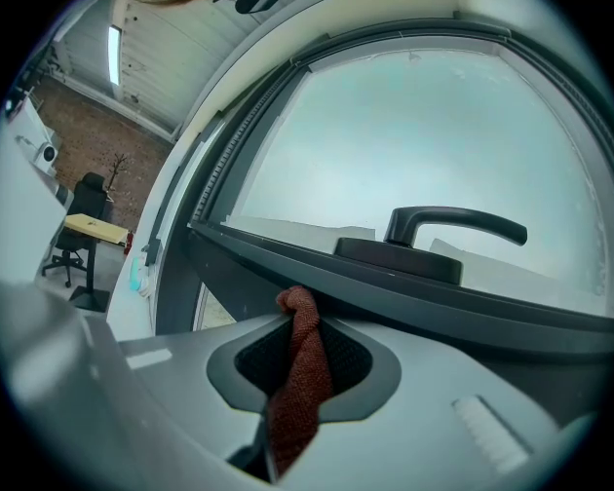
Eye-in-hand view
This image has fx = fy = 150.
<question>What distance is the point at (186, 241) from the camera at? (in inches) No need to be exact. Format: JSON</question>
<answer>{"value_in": 13}</answer>
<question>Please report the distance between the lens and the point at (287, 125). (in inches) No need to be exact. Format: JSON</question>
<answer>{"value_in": 14}</answer>
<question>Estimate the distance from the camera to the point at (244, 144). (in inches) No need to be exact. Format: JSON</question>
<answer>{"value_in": 13}</answer>
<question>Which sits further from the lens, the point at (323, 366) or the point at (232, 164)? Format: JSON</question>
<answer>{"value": "point at (232, 164)"}</answer>
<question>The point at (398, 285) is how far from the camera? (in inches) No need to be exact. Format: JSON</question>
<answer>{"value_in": 3}</answer>
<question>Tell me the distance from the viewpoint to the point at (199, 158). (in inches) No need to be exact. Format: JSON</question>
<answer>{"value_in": 49}</answer>
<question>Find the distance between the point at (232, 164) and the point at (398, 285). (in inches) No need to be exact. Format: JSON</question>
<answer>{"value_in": 17}</answer>
